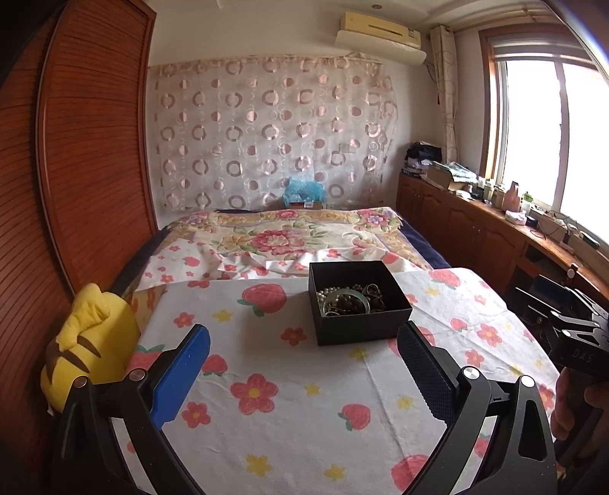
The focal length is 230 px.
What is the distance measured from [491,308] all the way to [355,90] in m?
2.104

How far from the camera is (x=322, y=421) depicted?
0.207 meters

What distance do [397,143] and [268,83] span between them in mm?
1354

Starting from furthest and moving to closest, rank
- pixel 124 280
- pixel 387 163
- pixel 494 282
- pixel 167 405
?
pixel 387 163 → pixel 494 282 → pixel 124 280 → pixel 167 405

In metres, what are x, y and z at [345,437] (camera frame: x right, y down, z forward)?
(0.043, 0.186, 0.190)

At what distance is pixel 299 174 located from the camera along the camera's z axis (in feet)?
6.795

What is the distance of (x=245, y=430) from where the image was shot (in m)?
0.193

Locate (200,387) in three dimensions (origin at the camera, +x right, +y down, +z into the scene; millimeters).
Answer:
(-126, 156, 233)

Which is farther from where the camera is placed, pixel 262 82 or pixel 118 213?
pixel 262 82

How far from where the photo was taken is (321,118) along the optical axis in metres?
1.814

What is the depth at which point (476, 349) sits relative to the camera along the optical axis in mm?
274

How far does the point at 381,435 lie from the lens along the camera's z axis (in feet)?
0.616

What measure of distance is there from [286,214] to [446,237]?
4.030ft

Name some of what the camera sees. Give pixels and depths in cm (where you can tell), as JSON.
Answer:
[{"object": "black open box", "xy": [362, 327], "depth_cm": 28.9}, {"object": "wooden wardrobe", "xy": [84, 160]}, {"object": "yellow plush toy", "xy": [91, 342]}, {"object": "floral cover", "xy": [289, 236], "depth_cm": 124.3}]

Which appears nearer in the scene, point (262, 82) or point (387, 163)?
point (262, 82)

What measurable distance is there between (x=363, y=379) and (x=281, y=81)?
2.163 meters

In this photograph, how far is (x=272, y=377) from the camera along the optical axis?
0.258 metres

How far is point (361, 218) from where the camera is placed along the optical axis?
1.458m
